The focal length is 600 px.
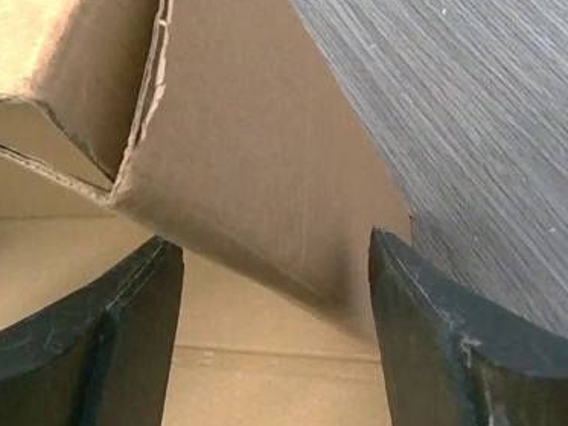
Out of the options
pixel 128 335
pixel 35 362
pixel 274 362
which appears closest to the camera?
pixel 35 362

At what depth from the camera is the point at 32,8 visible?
0.249ft

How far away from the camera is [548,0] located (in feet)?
0.824

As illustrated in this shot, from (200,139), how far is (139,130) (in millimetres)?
14

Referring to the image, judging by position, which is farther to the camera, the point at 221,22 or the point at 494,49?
the point at 494,49

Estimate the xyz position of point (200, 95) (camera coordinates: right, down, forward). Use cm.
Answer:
(-1.3, -1.9, 9.3)

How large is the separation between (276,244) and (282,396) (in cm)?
14.2

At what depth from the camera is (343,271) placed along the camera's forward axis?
0.505 ft

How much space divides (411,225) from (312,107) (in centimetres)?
11.7

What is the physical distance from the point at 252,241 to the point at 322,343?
0.145m

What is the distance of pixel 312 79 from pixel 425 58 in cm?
14.4

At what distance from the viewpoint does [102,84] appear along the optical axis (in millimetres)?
78

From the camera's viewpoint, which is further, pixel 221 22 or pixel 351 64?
pixel 351 64

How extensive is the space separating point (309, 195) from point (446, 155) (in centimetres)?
13.1

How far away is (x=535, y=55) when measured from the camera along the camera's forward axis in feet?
0.807

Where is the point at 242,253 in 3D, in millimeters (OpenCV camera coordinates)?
(-7, 7, 107)

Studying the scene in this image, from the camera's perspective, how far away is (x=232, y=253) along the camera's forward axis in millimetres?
105

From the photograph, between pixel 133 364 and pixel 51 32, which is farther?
pixel 133 364

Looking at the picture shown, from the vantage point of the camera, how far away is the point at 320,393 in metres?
0.237

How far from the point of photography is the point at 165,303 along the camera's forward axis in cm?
12.4

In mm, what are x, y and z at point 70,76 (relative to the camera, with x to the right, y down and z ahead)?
(-26, -17, 72)

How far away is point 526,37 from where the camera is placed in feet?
0.821

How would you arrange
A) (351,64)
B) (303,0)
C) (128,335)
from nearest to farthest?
1. (128,335)
2. (351,64)
3. (303,0)
